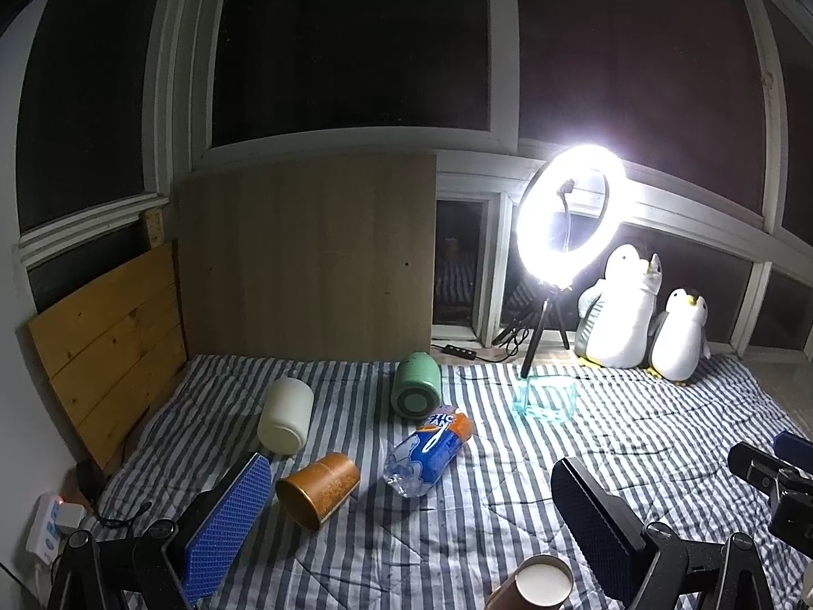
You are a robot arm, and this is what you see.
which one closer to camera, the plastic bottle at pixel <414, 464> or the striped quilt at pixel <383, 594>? striped quilt
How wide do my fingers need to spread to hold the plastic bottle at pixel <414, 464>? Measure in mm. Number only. 59
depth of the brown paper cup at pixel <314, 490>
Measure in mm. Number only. 341
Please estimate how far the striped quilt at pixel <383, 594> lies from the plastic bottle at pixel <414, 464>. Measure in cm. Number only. 15.5
